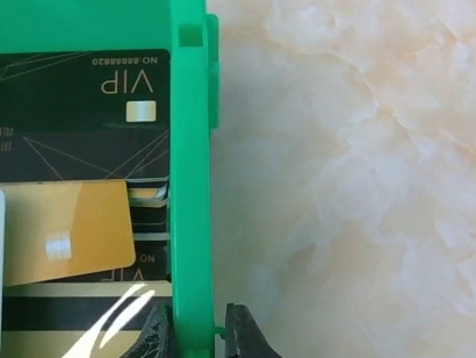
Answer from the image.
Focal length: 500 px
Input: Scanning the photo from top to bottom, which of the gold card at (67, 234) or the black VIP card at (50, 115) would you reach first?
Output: the black VIP card
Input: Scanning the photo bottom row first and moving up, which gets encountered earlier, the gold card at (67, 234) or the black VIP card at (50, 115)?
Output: the gold card
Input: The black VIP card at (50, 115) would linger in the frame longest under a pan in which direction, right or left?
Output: left
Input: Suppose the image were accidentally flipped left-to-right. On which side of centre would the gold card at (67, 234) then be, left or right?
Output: right
